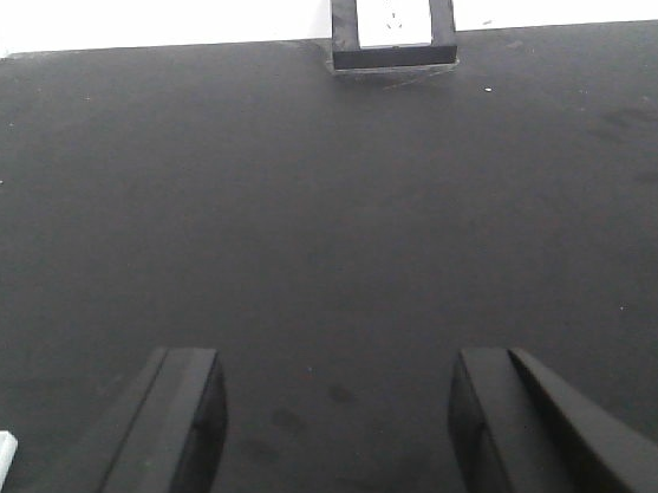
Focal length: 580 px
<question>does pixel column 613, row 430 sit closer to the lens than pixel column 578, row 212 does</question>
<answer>Yep.</answer>
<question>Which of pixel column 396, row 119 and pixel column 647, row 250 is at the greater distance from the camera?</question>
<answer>Pixel column 396, row 119.</answer>
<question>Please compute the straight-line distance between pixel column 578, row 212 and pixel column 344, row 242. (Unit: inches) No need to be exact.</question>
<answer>Roughly 8 inches.</answer>
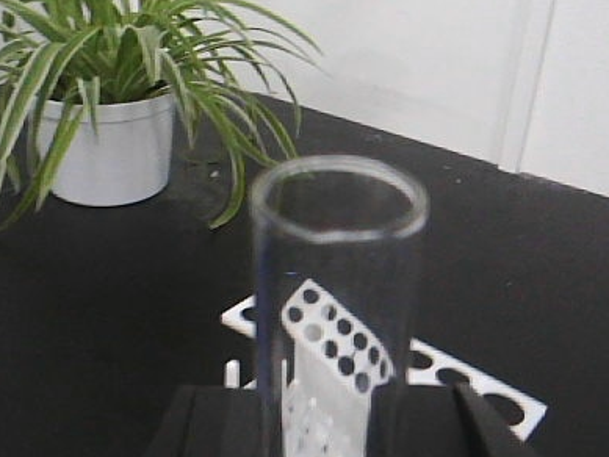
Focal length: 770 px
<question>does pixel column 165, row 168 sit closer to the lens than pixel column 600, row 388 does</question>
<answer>Nope.</answer>
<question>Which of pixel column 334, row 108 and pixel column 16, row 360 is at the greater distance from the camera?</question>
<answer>Pixel column 334, row 108.</answer>
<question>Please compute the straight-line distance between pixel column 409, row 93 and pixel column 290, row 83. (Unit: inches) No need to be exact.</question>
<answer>Roughly 8 inches.</answer>
